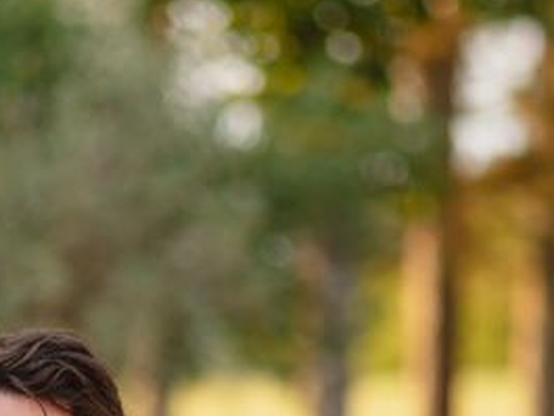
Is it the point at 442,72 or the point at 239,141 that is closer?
the point at 239,141

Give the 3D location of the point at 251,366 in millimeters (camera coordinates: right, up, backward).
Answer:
(-181, -1142, -19722)

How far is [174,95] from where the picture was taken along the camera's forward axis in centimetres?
1847

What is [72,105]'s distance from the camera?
17778 mm

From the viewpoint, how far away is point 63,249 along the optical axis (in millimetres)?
17812

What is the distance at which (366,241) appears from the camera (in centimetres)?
2111

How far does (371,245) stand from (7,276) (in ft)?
14.8

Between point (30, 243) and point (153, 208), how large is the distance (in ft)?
3.10

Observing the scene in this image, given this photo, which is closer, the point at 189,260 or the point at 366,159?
the point at 189,260

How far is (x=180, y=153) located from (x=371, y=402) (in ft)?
191

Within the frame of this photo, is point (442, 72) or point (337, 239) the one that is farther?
point (442, 72)

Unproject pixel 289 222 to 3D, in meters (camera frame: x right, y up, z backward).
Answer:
(0.09, -0.11, -20.32)

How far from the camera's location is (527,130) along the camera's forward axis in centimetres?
2739

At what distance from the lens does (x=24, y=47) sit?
1828cm

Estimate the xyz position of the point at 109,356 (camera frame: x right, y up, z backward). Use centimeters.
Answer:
(-109, -97, -1780)

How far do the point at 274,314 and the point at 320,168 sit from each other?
1.45 m

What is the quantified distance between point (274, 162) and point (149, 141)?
1819 millimetres

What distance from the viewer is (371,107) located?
2139cm

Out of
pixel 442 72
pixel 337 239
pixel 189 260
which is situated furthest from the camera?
pixel 442 72

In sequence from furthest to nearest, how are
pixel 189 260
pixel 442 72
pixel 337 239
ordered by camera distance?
pixel 442 72 > pixel 337 239 > pixel 189 260

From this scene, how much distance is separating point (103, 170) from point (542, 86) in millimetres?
9773

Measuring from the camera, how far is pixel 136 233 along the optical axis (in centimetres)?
1787

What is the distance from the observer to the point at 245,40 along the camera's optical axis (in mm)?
21393
